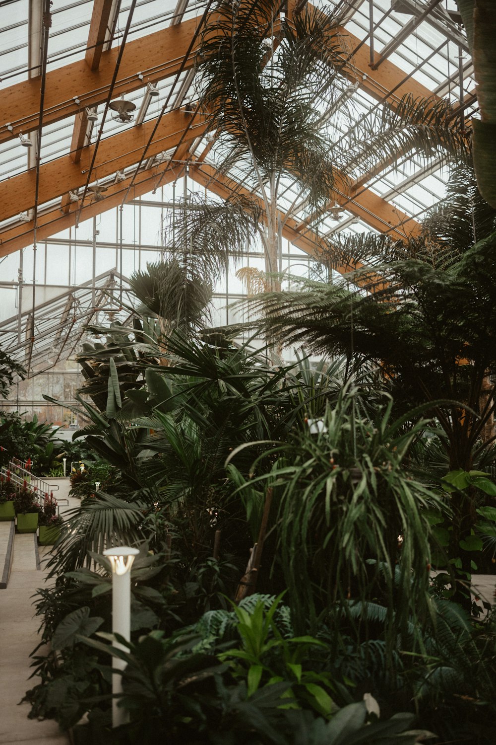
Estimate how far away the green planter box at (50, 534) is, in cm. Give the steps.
Opposite edges: (38, 534), (60, 534)
Real size ≈ 28.2 cm
Apparent size = 60 - 38 = 22 px
Focal length ≈ 650 px
Depth = focal length · real size / apparent size = 650 · 28.2 / 22 = 833.2 cm
